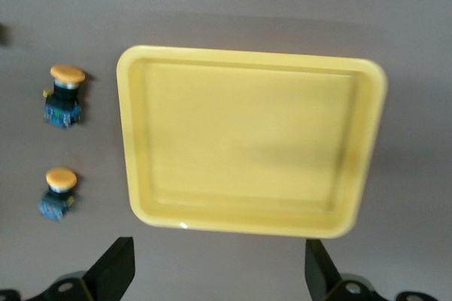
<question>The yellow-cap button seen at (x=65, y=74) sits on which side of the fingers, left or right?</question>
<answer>From what I can see, left.</answer>
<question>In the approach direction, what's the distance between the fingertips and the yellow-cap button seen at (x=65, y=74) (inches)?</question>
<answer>About 8.5 in along the axis.</answer>
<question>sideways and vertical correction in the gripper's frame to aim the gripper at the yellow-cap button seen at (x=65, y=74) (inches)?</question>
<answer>Move the gripper 8.2 in to the left and 4.7 in up.</answer>
